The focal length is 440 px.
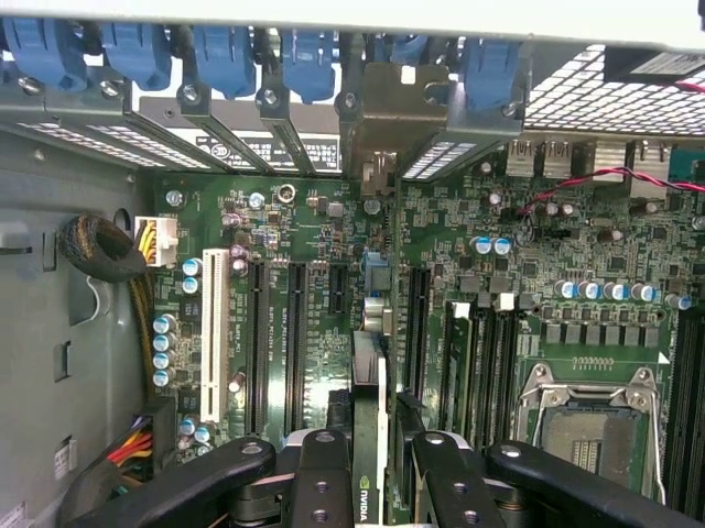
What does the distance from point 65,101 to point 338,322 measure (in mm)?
150

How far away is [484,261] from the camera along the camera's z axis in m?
0.22

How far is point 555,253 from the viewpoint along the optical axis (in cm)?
22.3

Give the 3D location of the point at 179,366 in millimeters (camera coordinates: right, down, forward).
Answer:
(-89, 50, 222)

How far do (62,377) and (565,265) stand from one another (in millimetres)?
233

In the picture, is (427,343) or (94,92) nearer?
(94,92)

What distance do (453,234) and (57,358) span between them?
0.18 metres

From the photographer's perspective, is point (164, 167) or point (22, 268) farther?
point (164, 167)

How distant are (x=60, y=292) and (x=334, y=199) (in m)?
0.12

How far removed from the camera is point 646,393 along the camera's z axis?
22.8 centimetres

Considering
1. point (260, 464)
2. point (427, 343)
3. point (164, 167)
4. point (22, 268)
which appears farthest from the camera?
point (427, 343)

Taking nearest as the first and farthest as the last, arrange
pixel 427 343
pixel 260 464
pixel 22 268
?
pixel 260 464 → pixel 22 268 → pixel 427 343

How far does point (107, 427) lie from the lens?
0.641 ft

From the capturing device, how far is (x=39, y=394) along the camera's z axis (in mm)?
153

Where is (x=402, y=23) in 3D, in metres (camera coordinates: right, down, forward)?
(0.008, -0.040, 0.069)

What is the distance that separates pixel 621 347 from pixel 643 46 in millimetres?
197

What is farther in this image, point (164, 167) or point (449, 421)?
point (449, 421)

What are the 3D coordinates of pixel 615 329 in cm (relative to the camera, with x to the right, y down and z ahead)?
(13.8, 3.2, 22.5)

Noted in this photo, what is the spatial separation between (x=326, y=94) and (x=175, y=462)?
0.20m

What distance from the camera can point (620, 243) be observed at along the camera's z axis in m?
0.22

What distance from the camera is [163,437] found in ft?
0.69

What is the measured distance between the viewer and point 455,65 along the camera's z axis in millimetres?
105

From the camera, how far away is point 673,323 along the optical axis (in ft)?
0.74
